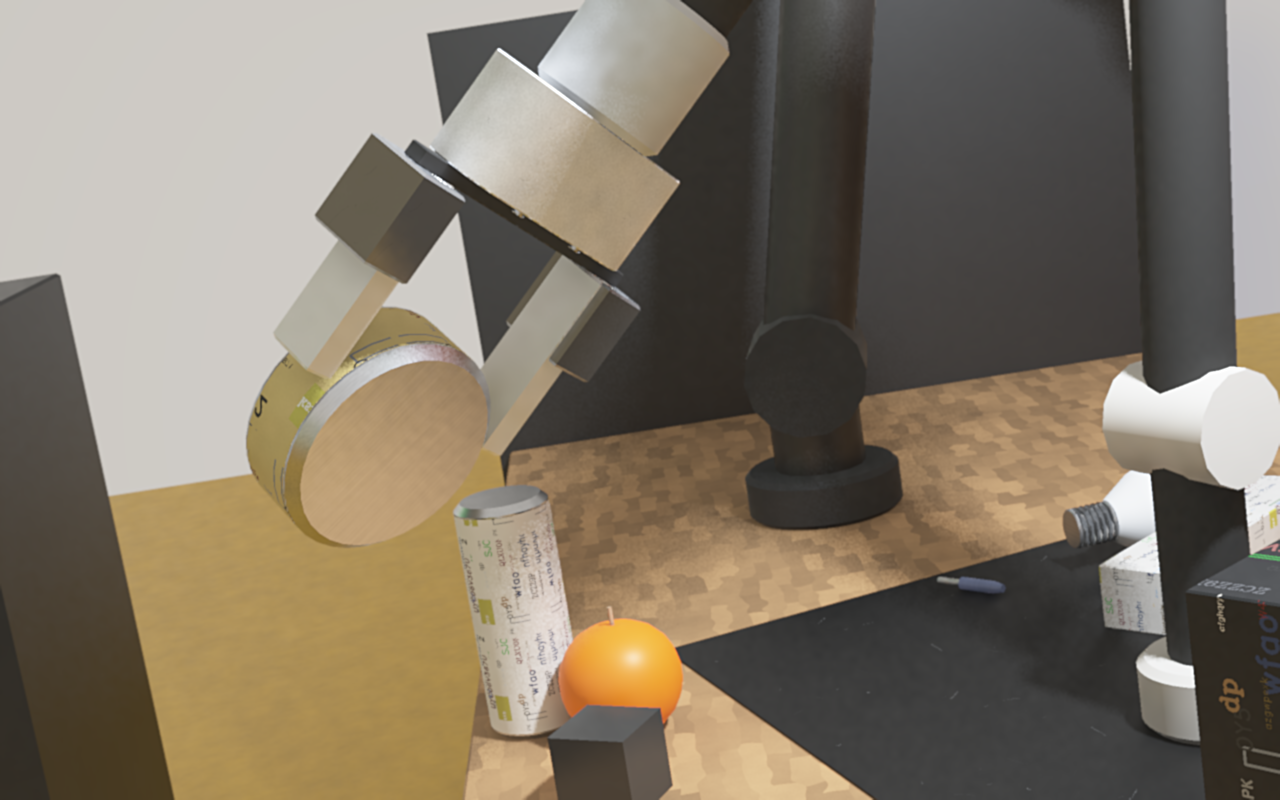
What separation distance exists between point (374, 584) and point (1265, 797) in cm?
364.1

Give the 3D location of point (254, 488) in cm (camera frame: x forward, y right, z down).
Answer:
(532.4, -108.8, 25.0)

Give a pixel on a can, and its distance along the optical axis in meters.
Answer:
(516, 606), 1.026 meters

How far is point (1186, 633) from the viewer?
906 mm

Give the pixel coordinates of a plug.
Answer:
(974, 584)

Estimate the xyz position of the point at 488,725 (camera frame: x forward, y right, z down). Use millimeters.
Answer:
(1077, -86, 186)

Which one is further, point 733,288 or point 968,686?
point 733,288

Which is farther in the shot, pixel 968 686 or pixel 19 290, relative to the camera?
pixel 19 290

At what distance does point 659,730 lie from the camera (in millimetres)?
944

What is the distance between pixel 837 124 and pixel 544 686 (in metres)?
0.484

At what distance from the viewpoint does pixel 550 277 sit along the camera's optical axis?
706 mm

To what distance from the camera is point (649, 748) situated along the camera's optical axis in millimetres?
934

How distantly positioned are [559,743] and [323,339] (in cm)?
36.4

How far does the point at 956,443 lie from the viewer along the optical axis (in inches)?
60.47

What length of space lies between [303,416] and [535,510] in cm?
39.8

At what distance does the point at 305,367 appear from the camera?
62.5 centimetres

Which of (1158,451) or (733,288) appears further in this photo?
(733,288)

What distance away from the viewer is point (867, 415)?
167.9cm

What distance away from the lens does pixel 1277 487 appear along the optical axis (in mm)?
1157
